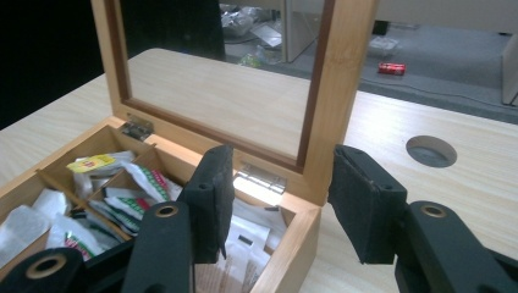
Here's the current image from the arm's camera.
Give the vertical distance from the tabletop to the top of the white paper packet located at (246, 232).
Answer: 6.5 cm
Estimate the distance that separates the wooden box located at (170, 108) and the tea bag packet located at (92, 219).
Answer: 10.5 cm
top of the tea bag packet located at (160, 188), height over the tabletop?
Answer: 8.2 cm
